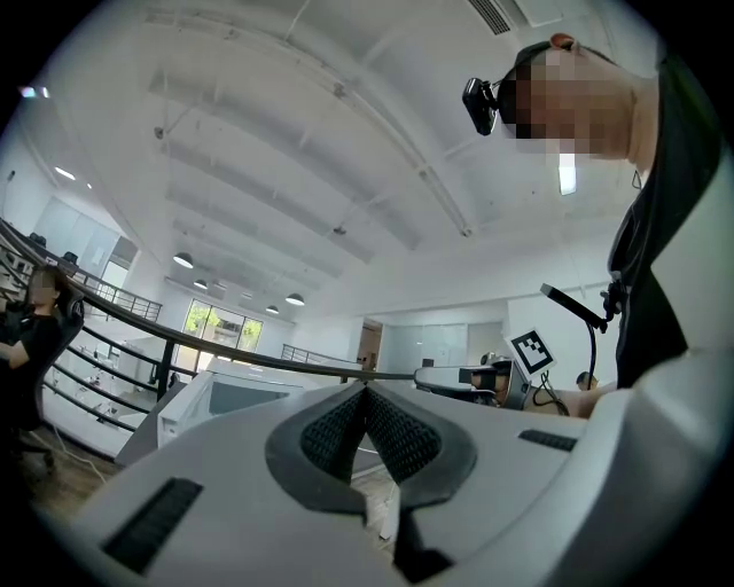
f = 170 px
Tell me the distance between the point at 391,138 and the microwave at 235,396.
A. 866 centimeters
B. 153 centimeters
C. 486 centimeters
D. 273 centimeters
D. 273 centimeters
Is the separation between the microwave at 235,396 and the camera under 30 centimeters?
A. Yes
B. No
B. No
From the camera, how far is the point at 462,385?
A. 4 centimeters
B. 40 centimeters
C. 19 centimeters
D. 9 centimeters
C. 19 centimeters
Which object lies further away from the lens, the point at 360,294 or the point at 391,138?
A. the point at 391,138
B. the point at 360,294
B. the point at 360,294
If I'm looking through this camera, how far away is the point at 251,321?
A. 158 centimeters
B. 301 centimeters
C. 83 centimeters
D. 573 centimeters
D. 573 centimeters
